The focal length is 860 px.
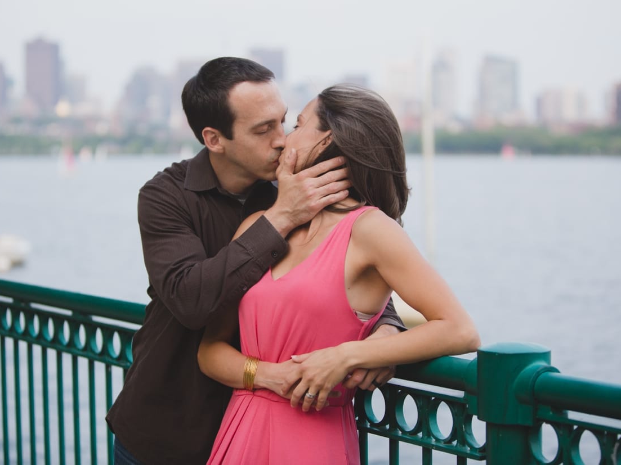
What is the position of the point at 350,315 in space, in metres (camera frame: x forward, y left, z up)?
(2.14, -0.10, -0.20)

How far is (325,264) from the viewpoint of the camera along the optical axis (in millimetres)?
2120

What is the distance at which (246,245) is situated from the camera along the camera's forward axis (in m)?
2.24

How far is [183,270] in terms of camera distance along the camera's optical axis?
7.52ft

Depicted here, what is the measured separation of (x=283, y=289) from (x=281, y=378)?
227 millimetres

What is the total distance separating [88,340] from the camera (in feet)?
10.9

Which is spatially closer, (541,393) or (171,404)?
(541,393)

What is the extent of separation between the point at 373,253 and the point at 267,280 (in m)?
0.31

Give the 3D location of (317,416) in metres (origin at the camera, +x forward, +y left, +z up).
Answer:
(2.22, -0.02, -0.47)

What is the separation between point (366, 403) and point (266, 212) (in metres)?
0.62

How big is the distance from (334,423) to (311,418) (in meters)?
0.07

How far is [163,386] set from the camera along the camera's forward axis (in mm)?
2519

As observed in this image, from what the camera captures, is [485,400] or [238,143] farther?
[238,143]

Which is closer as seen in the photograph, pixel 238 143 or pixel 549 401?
pixel 549 401

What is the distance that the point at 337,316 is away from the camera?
6.98 ft

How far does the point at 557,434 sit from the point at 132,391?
1247 mm

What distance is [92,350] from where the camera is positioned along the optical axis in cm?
332

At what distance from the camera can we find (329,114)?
222 centimetres

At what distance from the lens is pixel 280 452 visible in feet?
7.17

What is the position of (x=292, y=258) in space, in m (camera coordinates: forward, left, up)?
(2.26, 0.05, -0.07)

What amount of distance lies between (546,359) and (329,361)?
517mm
